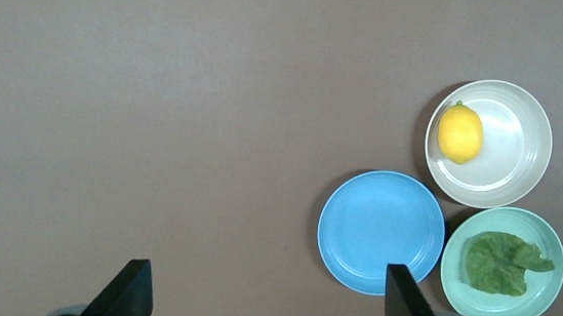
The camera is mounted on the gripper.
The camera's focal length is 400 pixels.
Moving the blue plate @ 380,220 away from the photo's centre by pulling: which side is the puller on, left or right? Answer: right
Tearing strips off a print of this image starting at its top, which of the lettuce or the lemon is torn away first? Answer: the lemon
